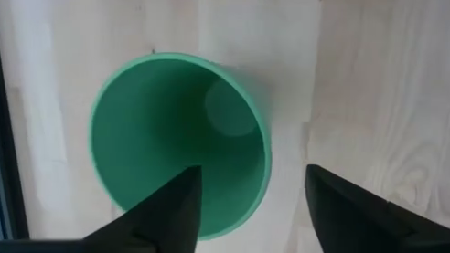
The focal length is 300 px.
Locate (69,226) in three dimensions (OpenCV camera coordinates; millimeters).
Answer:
(-168, 108, 319)

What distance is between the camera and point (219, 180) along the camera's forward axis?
7.09 inches

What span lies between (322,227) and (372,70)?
0.509 ft

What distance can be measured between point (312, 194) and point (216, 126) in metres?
0.146

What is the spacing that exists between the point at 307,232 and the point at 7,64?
1.059 feet

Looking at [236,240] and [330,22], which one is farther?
[236,240]

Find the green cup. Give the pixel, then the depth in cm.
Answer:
(169,130), 18.5 cm

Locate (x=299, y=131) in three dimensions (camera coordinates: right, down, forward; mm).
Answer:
(58, 4, 231)

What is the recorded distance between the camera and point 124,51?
9.94 inches

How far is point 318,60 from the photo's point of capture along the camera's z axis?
21.5 centimetres

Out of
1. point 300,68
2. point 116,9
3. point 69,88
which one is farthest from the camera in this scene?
point 69,88

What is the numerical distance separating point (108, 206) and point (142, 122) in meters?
0.179

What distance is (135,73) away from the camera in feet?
0.425

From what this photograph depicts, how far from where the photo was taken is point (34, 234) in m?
0.337

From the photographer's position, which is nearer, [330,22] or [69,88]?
[330,22]

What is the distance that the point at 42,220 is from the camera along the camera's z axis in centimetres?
32.8

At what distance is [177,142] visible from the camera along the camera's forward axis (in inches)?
7.46

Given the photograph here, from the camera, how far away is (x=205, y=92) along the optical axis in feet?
0.761
